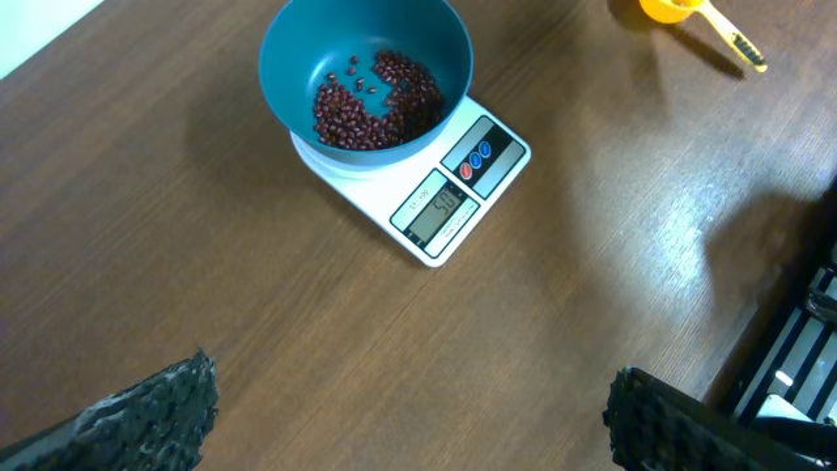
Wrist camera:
(1) Give me the fingertip distance to the scale located at (428, 195). Use a full sentence.
Solution: The scale located at (428, 195) is located 30.5 centimeters from the end effector's fingertips.
